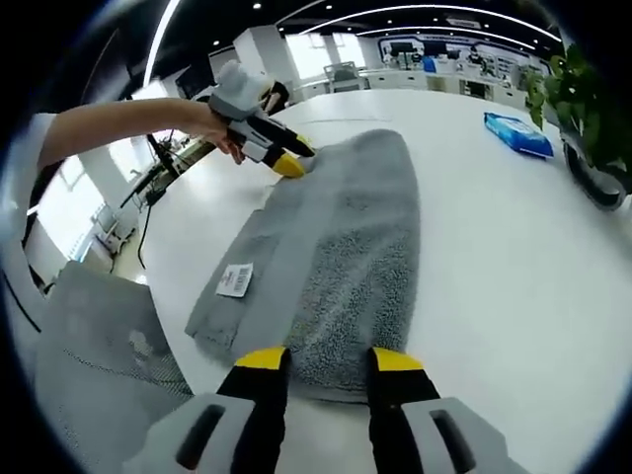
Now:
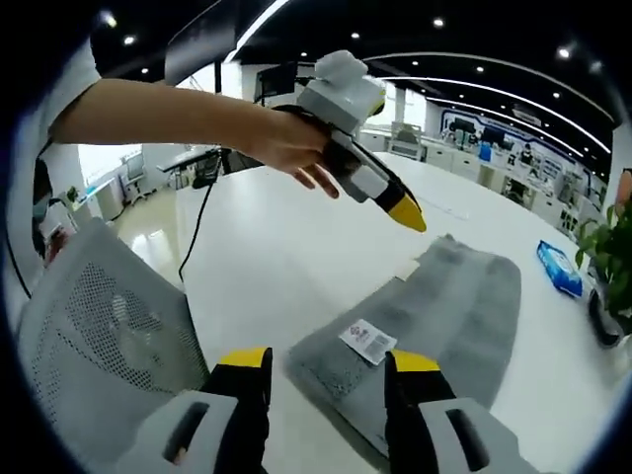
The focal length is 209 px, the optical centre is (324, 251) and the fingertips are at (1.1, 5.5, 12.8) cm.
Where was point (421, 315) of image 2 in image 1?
[288, 228]
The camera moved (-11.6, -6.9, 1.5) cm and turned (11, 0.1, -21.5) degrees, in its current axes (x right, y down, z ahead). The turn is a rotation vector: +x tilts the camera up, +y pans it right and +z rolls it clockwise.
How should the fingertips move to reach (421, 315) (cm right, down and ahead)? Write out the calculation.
Match in image 1: (288, 228)
Lens distortion: too large to triangulate
Depth ≈ 19.0 cm
Right of the camera ≈ 9.9 cm
Down from the camera ≈ 6.6 cm
Offset = (right, down, depth) - fingertips = (9.9, 6.6, 19.0) - (1.1, 5.5, 12.8) = (8.8, 1.1, 6.2) cm
Between the fingers? no
